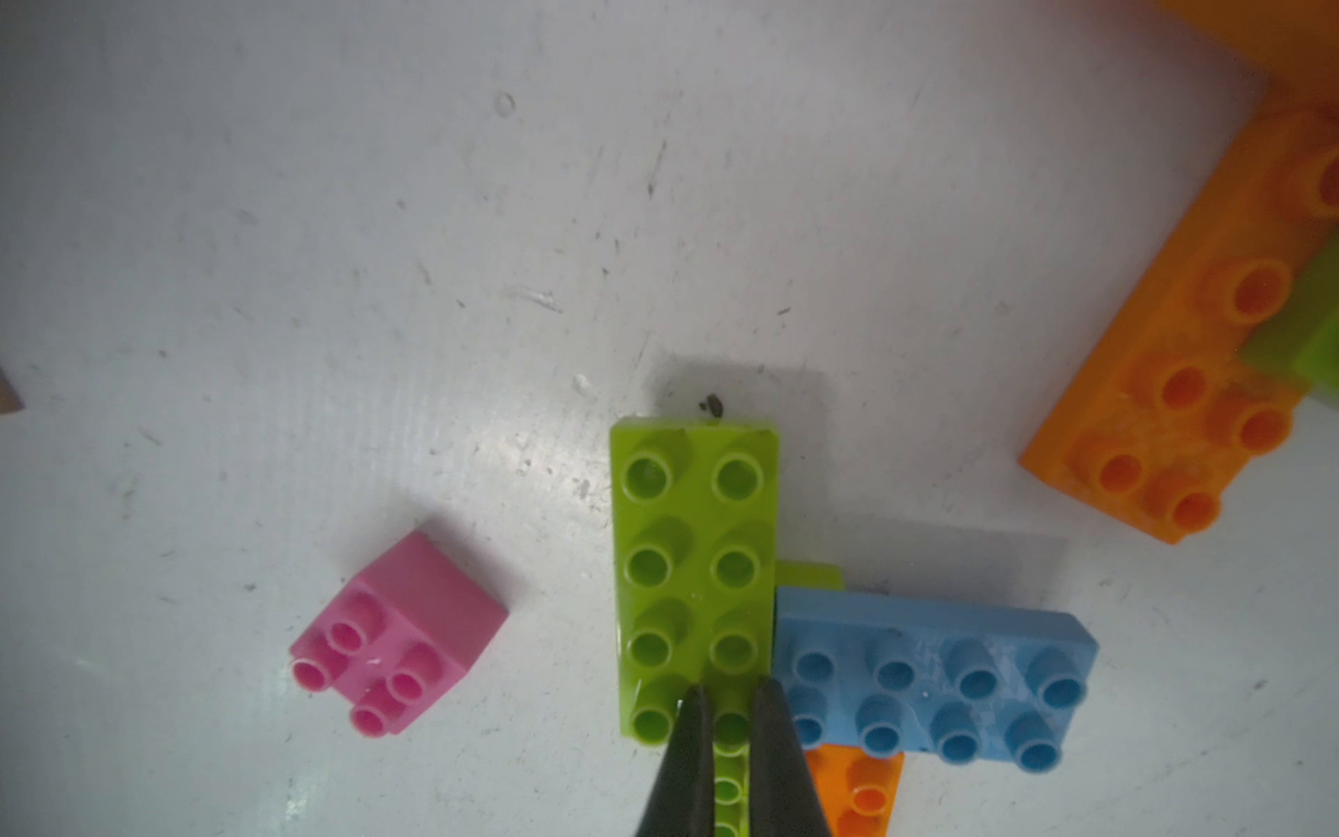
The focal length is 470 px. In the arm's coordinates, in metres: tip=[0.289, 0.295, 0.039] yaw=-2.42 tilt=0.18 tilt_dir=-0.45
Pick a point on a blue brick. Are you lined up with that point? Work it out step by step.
Blue brick: pixel (936, 674)
Spot straight below the gripper: (707, 699)
Offset right in the picture ≈ 0.045 m
Offset up in the picture ≈ 0.006 m
Picture right, in the arm's axes = (cos(yaw), sin(yaw)) = (cos(-2.42), sin(-2.42)) = (-0.751, -0.661)
Picture up, in the arm's axes = (-sin(yaw), cos(yaw)) = (0.661, -0.751)
Move = offset right · picture right + offset up · picture up = 0.045 · (-0.751, -0.661) + 0.006 · (0.661, -0.751) = (-0.030, -0.034) m
New position = tip + move = (0.289, 0.295) + (-0.030, -0.034) = (0.259, 0.261) m
Distance to move = √((-0.030)² + (-0.034)²) = 0.045 m
Lined up (within 0.02 m)? 0.045 ≥ 0.02, so no
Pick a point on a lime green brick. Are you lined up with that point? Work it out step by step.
Lime green brick: pixel (692, 566)
Spot straight below the gripper: (707, 699)
Offset right in the picture ≈ -0.003 m
Offset up in the picture ≈ 0.028 m
Picture right, in the arm's axes = (cos(yaw), sin(yaw)) = (cos(-2.42), sin(-2.42)) = (-0.751, -0.661)
Picture up, in the arm's axes = (-sin(yaw), cos(yaw)) = (0.661, -0.751)
Move = offset right · picture right + offset up · picture up = -0.003 · (-0.751, -0.661) + 0.028 · (0.661, -0.751) = (0.021, -0.019) m
New position = tip + move = (0.289, 0.295) + (0.021, -0.019) = (0.310, 0.276) m
Distance to move = √(0.021² + (-0.019)²) = 0.028 m
Lined up (within 0.02 m)? 0.028 ≥ 0.02, so no
